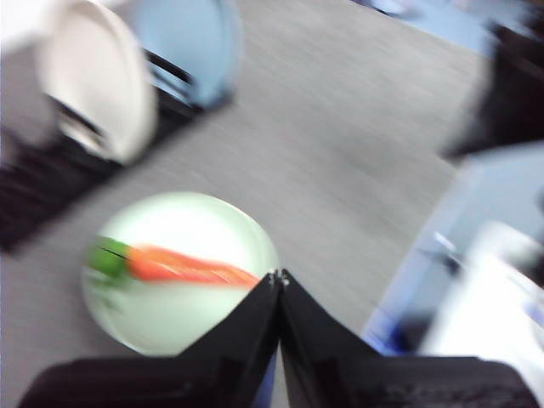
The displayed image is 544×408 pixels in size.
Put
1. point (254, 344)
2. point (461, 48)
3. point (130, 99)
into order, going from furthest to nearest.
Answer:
point (461, 48)
point (130, 99)
point (254, 344)

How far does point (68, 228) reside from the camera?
48.6cm

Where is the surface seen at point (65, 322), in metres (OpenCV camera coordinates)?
(-0.227, 0.126, 0.414)

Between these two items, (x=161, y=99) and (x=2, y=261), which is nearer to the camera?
(x=2, y=261)

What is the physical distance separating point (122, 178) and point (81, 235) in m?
0.100

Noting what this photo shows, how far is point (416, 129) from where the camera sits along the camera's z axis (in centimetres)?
63.6

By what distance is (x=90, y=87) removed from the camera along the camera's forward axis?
20.83 inches

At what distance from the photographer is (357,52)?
2.518 ft

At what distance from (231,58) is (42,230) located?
342 millimetres

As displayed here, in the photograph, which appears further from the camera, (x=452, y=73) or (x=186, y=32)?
(x=452, y=73)

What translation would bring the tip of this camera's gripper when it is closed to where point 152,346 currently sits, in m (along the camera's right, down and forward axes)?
(-0.130, 0.121, 0.270)

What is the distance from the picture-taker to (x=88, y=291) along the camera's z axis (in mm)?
437

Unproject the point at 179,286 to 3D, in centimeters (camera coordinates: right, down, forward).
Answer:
(-11.3, 9.5, 44.4)

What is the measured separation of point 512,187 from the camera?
22.39 inches

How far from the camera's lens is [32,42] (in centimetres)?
71.3

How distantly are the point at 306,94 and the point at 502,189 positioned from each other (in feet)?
1.129

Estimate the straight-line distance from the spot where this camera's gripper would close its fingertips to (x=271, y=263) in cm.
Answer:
34.2

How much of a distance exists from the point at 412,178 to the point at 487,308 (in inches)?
8.08

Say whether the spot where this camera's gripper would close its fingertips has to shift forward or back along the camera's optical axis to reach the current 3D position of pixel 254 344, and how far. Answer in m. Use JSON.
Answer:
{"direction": "back", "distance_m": 0.048}

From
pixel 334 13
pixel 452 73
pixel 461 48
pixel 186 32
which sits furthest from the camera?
pixel 334 13

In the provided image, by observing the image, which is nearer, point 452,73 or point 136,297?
point 136,297

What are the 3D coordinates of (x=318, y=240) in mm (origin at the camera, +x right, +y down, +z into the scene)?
(51, 47, 495)

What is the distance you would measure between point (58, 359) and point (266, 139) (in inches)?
15.34

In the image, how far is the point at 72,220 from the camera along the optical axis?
49.3 cm

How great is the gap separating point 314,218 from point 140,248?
22.2 centimetres

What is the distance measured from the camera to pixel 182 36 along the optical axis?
609mm

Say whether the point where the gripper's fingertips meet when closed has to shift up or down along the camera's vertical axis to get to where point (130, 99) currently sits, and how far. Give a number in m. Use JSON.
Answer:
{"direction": "up", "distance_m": 0.162}
